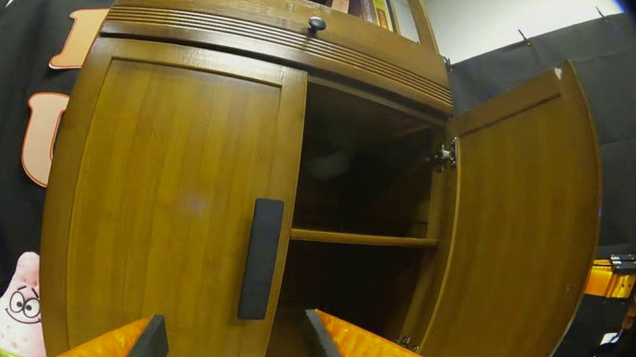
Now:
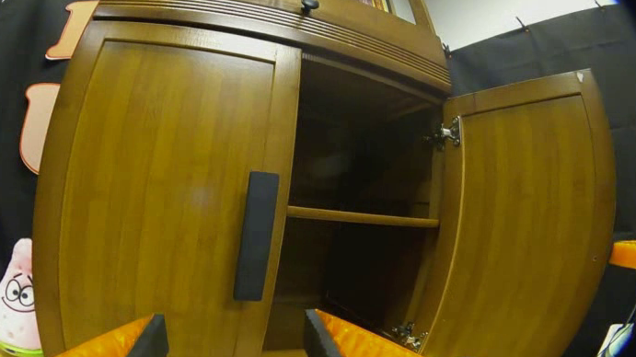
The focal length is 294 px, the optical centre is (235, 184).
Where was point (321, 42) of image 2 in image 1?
[327, 65]
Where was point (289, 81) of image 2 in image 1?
[295, 106]
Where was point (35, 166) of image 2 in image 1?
[40, 180]
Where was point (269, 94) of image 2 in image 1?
[275, 119]
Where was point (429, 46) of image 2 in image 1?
[432, 66]
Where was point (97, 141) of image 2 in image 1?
[105, 162]
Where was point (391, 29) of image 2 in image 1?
[395, 50]
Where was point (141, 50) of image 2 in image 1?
[149, 70]
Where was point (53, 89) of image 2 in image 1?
[58, 101]
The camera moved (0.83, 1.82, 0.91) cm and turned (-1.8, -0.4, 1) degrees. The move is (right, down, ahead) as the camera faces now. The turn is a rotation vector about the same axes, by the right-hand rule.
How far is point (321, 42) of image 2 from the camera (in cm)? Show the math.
Match in image 1: (327, 65)
Lens distortion: too large to triangulate
Depth by eye: about 33.9 cm
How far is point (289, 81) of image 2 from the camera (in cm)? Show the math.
Match in image 1: (295, 106)
Lens distortion: too large to triangulate
Depth by eye: about 33.1 cm
